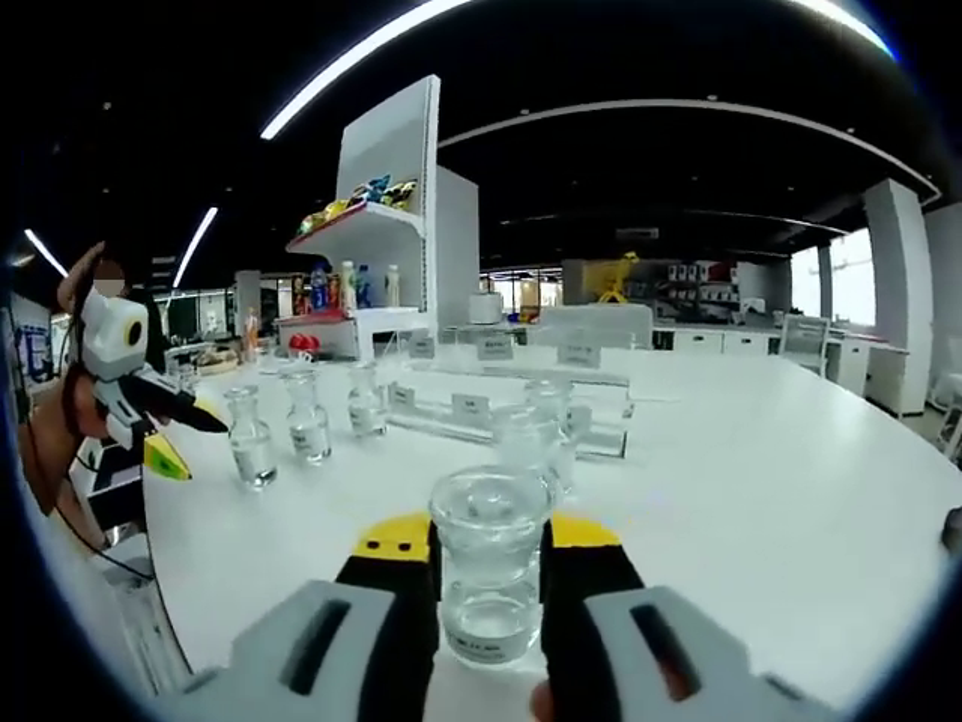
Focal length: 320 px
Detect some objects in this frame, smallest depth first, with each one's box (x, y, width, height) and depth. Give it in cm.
white chair: [535, 304, 119, 45], 112.1 cm
white display shelf: [286, 203, 139, 65], 114.0 cm
white cabinet: [723, 331, 47, 25], 182.1 cm
white cabinet: [673, 329, 52, 26], 202.4 cm
yellow robot figure: [598, 251, 41, 53], 246.8 cm

